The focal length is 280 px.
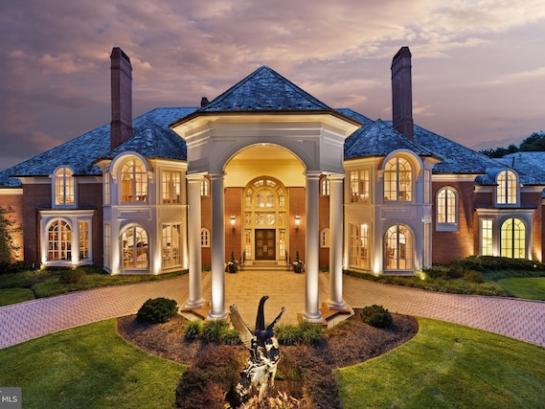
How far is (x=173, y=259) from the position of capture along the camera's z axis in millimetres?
18056

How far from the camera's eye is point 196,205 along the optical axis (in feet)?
36.4

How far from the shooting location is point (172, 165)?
17.9 meters

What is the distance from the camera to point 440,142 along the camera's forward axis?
22171 mm

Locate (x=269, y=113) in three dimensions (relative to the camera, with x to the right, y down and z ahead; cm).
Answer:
(-11, -305, 924)

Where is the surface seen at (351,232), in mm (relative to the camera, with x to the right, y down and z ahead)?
(5229, 1853, 18719)

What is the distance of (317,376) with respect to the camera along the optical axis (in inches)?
237

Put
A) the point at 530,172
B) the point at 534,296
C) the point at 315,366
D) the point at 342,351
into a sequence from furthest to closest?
the point at 530,172 > the point at 534,296 > the point at 342,351 > the point at 315,366

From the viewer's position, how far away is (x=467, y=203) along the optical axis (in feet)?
65.1

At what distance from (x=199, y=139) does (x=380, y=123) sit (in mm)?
14064

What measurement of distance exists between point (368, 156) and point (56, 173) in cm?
2091

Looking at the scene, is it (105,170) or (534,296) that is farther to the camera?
(105,170)

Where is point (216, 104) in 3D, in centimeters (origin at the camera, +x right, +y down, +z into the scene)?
(-199, -354, 972)

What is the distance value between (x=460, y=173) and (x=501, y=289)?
840cm

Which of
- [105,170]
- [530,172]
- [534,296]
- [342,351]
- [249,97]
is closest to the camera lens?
[342,351]

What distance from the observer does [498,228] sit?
64.7ft

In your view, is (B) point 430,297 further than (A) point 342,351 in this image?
Yes

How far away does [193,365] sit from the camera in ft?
20.2

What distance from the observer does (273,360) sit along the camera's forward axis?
539 centimetres

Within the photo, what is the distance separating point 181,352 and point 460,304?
473 inches

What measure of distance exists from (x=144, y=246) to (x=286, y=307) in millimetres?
10791

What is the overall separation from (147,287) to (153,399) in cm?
941
